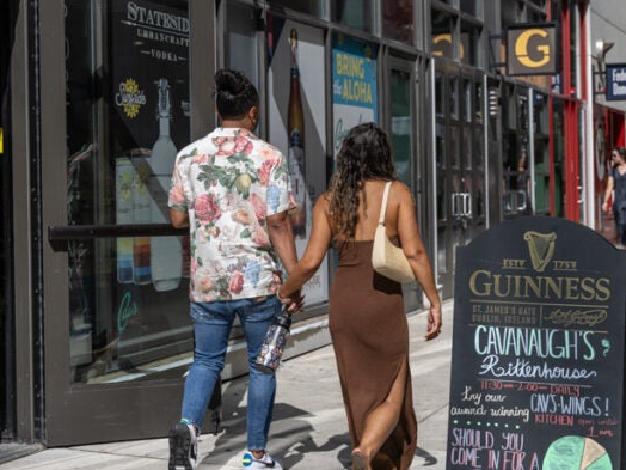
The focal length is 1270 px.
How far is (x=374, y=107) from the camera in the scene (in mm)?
13004

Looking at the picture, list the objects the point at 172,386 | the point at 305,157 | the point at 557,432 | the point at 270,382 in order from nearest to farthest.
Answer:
1. the point at 557,432
2. the point at 270,382
3. the point at 172,386
4. the point at 305,157

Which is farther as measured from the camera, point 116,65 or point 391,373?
point 116,65

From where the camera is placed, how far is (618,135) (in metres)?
28.3

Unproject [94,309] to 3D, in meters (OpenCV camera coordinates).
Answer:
(-1.26, 0.43, 7.29)

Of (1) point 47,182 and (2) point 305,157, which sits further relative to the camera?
(2) point 305,157

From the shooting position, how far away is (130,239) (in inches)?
295

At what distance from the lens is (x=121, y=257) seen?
24.4ft

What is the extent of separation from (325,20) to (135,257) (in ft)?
15.4

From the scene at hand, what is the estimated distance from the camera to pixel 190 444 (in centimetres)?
595

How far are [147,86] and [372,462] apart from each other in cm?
278

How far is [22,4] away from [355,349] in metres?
2.78

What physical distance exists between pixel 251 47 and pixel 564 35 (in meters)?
14.2

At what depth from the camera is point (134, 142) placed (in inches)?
297

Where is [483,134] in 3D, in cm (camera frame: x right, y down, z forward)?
(230, -136, 1732)

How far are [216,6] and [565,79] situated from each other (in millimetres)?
14498

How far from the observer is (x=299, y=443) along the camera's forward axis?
7.30 metres

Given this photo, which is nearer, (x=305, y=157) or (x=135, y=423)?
(x=135, y=423)

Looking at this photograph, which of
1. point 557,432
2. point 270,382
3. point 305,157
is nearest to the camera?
point 557,432

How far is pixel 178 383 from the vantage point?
745 cm

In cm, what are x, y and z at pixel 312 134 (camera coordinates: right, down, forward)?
(-1, -90, 1137)

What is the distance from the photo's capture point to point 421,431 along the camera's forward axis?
774 cm

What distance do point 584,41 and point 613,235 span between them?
3.79 m
